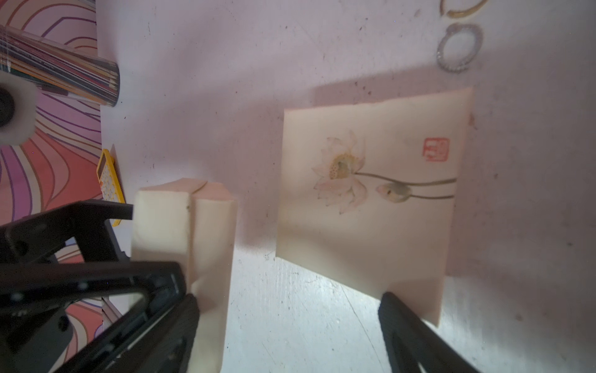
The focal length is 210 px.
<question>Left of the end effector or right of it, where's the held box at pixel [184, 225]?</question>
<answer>left</answer>
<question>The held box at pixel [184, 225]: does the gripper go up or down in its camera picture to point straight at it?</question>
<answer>up</answer>
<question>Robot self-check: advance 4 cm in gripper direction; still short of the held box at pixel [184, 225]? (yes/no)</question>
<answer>No.</answer>
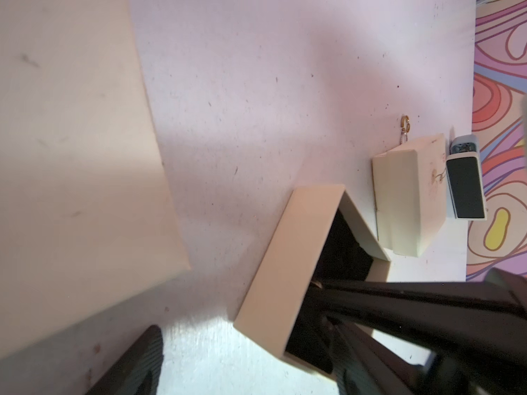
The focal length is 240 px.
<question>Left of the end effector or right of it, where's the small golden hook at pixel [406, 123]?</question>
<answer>right</answer>
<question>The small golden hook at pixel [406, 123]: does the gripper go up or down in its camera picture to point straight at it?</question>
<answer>up</answer>
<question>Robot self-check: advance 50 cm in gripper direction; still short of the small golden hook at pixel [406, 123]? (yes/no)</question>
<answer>No.</answer>
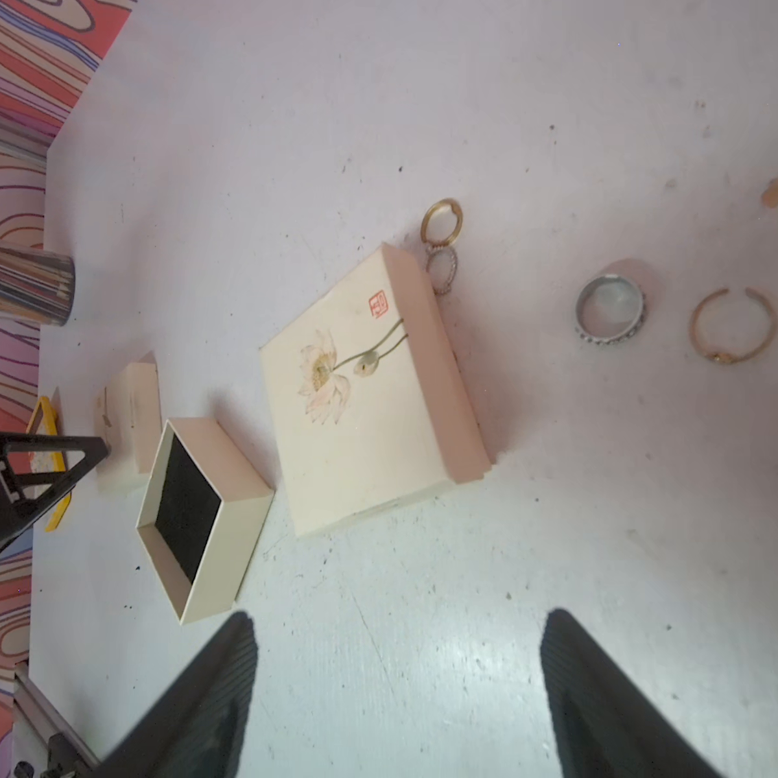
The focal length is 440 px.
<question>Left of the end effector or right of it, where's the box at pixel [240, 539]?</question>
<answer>left</answer>
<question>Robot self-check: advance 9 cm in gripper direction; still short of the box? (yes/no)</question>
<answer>Yes.</answer>
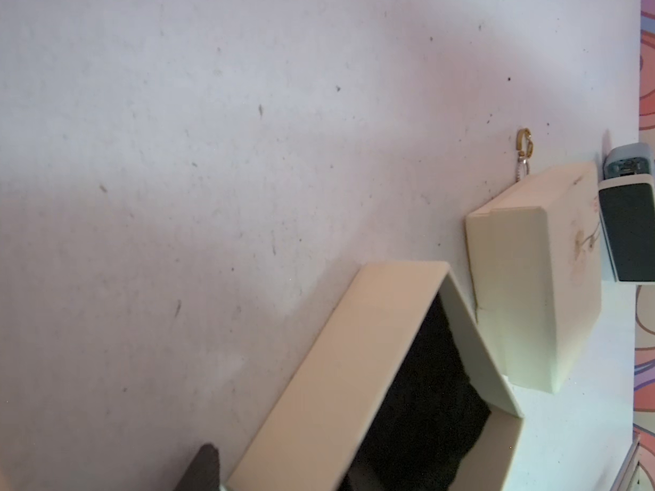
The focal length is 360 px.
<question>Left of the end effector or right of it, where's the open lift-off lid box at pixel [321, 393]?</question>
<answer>right</answer>
